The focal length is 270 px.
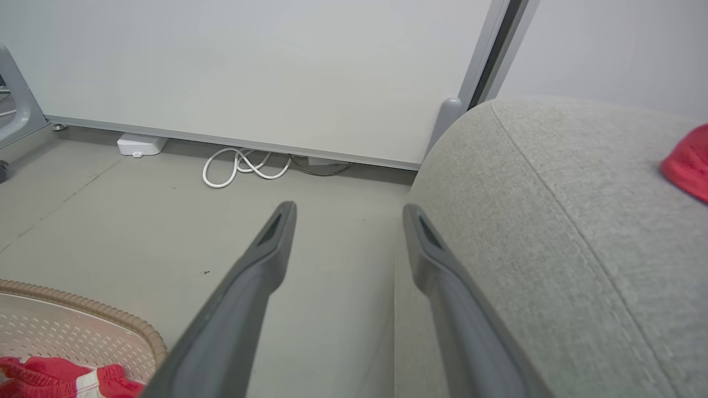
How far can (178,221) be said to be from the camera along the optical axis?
52.2 centimetres

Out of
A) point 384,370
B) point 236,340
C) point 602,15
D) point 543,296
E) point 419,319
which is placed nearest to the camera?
point 236,340

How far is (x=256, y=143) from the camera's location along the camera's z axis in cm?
62.8

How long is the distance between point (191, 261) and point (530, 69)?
696mm

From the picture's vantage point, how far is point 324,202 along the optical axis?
2.005 ft

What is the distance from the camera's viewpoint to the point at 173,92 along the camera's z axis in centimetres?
55.8

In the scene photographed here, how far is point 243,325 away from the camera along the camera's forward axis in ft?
0.211

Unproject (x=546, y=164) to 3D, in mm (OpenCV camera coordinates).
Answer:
(121, -21, 165)

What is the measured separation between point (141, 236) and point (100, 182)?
21.5 cm

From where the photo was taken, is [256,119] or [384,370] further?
[256,119]

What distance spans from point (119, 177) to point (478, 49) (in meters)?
0.788

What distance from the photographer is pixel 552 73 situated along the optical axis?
48.3 centimetres

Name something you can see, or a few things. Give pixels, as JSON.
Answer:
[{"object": "clothing", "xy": [689, 163]}]

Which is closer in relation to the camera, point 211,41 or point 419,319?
point 419,319

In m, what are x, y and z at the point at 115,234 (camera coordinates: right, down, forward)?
(-0.430, 0.066, 0.481)

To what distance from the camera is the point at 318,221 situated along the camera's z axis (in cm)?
56.6

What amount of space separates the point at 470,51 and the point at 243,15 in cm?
40.3

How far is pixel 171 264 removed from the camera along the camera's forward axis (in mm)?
452
